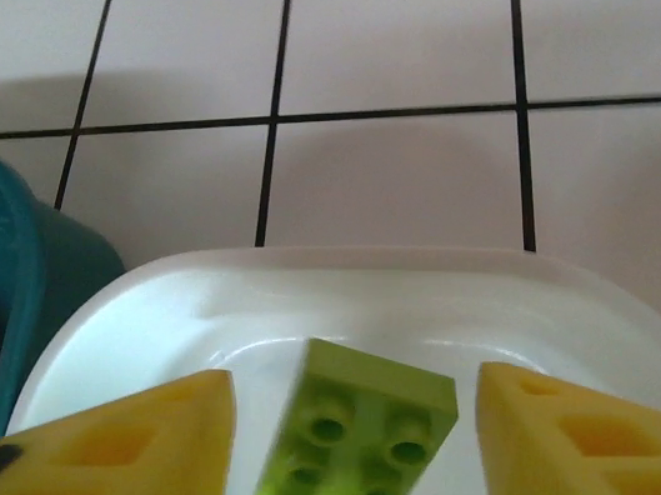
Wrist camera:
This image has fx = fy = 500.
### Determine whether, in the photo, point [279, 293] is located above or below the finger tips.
In the photo, point [279, 293] is above the finger tips.

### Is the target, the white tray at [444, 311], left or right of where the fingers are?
My answer: right.

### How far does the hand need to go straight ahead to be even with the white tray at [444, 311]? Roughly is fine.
Approx. 4 centimetres.

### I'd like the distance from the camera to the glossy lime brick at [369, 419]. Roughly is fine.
It's roughly 9 centimetres from the lens.

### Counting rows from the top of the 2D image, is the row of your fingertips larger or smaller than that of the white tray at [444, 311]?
The row number is larger for the fingertips.

